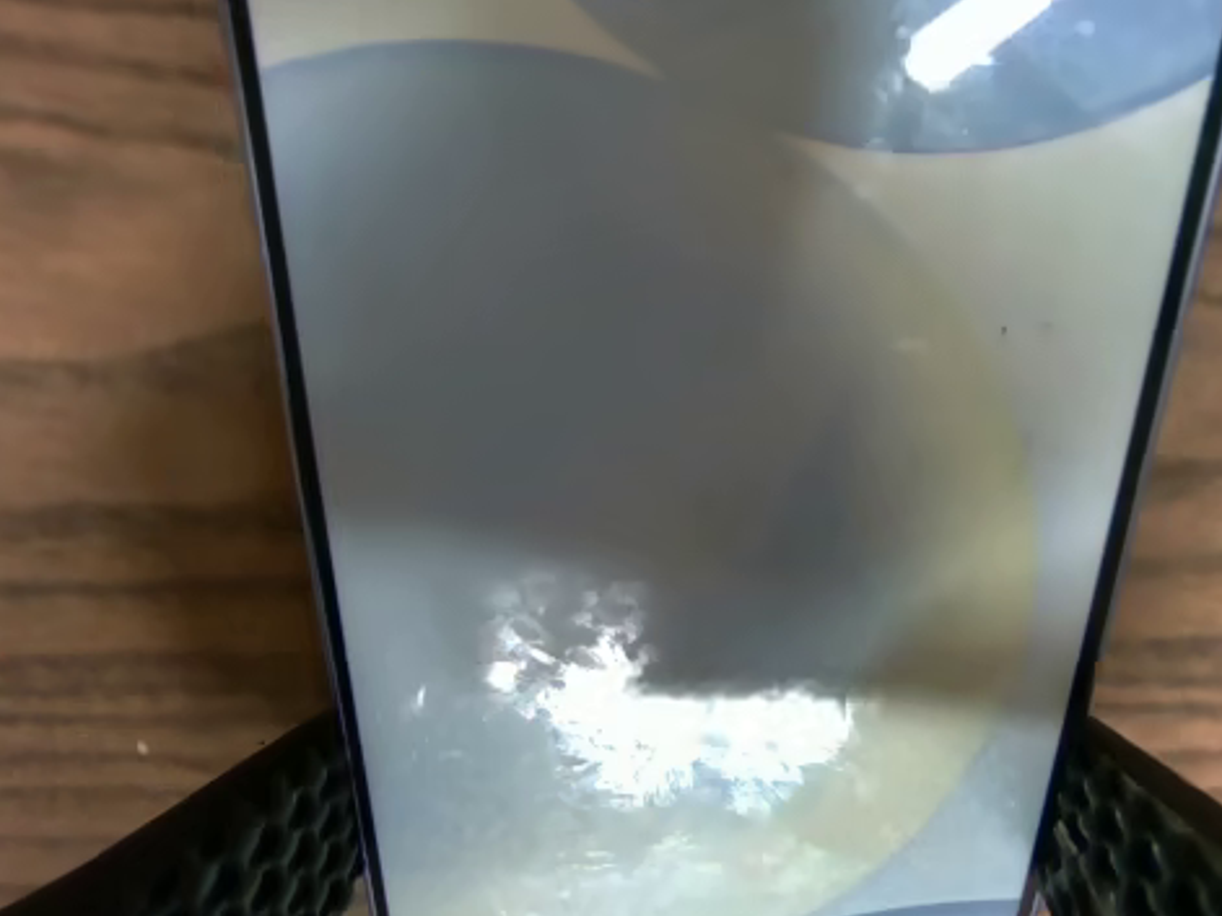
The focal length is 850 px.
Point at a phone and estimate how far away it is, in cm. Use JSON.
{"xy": [735, 258], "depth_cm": 6.8}
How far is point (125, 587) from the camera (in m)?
0.09
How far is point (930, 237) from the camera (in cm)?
6.8
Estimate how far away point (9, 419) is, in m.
0.08
